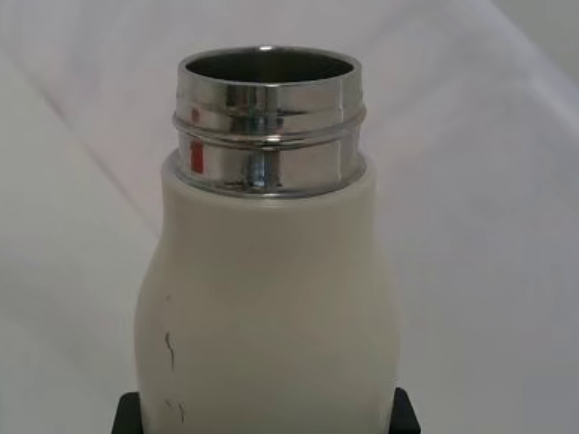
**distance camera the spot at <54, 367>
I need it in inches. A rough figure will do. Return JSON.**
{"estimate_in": 13}

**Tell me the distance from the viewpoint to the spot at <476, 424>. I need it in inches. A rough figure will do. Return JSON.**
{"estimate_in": 17}

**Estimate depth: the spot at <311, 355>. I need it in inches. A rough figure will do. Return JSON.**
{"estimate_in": 5}

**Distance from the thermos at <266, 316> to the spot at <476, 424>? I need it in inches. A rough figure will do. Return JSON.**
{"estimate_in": 14}

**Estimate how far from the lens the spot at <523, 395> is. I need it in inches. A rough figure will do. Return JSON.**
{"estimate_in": 16}

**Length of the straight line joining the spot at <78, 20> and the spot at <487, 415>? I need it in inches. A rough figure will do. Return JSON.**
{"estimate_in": 17}

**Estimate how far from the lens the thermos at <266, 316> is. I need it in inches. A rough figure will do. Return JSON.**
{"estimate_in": 5}

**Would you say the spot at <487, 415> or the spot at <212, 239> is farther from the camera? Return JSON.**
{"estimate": "spot at <487, 415>"}

